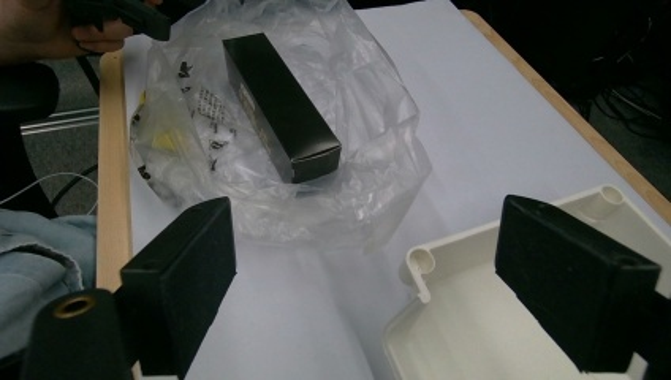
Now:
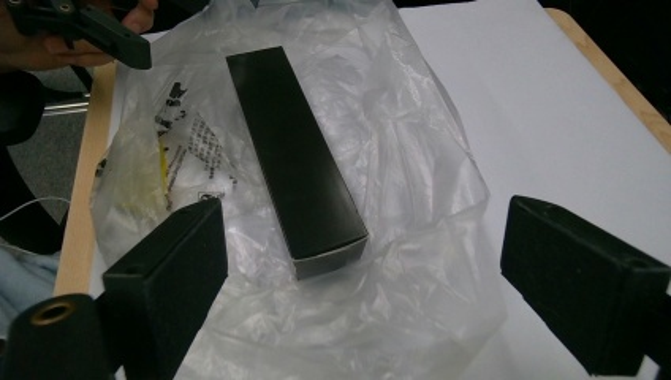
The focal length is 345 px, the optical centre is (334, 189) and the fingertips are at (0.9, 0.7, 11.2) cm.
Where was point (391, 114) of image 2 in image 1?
[349, 68]
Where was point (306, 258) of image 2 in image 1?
[301, 159]
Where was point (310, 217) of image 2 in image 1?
[301, 136]
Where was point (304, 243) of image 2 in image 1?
[299, 151]
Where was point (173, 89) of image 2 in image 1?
[181, 66]
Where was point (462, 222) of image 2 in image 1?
[403, 127]
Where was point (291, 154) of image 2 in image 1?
[282, 100]
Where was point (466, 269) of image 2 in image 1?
[407, 156]
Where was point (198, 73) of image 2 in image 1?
[199, 55]
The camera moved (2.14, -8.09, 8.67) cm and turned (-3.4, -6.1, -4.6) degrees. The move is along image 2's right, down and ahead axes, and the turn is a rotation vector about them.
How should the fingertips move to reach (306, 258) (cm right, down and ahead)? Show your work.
Match in image 1: (301, 159)
Lens distortion: small
Corrected for the turn = (301, 159) rotated by (3.4, 6.1, 4.6) degrees = (341, 137)
Disparity in y = 137 − 258 = -121 px
Pixels from centre = 137 − 189 = -52 px
Depth = (focal length × move down − pixels from centre × move ahead) / disparity = (345 × (-8.09) − (-52) × 8.67) / (-121) = (-2791.05 − (-450.84)) / (-121) = -2340.21 / (-121) = 19.3 cm
Right of the camera = (x − centre x) × depth / focal length = (306 − 334) × 19.3 / 345 = -1.6 cm
Down from the camera = (y − centre y) × depth / focal length = (258 − 189) × 19.3 / 345 = 3.9 cm
Offset = (right, down, depth) − fingertips = (-1.6, 3.9, 19.3) − (0.9, 0.7, 11.2) = (-2.5, 3.2, 8.1) cm
Between the fingers? no
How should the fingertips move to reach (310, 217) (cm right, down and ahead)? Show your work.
Match in image 1: (301, 136)
Lens distortion: small
Corrected for the turn = (301, 136) rotated by (3.4, 6.1, 4.6) degrees = (343, 114)
Disparity in y = 114 − 217 = -103 px
Pixels from centre = 114 − 189 = -75 px
Depth = (focal length × move down − pixels from centre × move ahead) / disparity = (345 × (-8.09) − (-75) × 8.67) / (-103) = (-2791.05 − (-650.25)) / (-103) = -2140.8 / (-103) = 20.8 cm
Right of the camera = (x − centre x) × depth / focal length = (310 − 334) × 20.8 / 345 = -1.4 cm
Down from the camera = (y − centre y) × depth / focal length = (217 − 189) × 20.8 / 345 = 1.7 cm
Offset = (right, down, depth) − fingertips = (-1.4, 1.7, 20.8) − (0.9, 0.7, 11.2) = (-2.3, 1.0, 9.6) cm
Between the fingers? no
